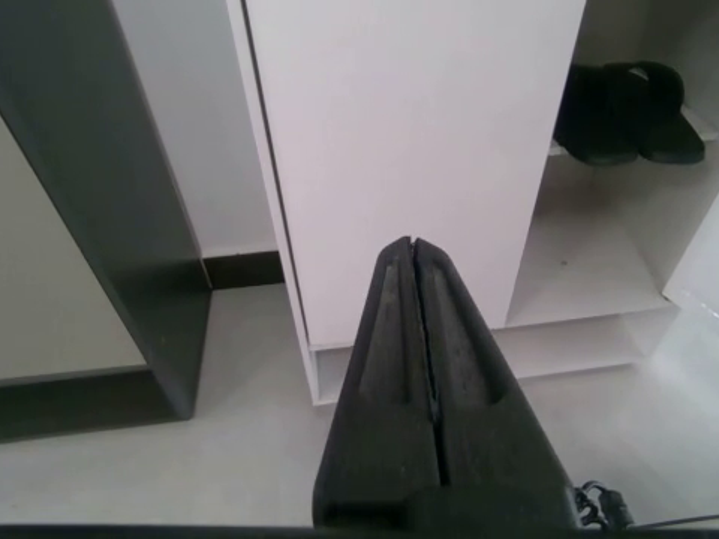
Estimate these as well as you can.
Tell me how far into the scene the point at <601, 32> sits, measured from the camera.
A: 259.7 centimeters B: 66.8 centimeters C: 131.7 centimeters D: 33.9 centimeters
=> B
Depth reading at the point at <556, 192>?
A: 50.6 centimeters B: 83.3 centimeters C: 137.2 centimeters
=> B
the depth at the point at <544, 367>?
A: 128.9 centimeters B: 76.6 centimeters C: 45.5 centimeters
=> B
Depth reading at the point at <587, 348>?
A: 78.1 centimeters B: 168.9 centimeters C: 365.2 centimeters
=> A
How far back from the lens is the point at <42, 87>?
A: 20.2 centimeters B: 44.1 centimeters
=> B
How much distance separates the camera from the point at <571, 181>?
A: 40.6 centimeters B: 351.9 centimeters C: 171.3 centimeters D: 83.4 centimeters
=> D
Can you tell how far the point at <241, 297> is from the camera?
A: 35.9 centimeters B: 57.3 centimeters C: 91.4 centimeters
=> C
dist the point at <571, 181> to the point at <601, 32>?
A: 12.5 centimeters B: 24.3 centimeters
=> B
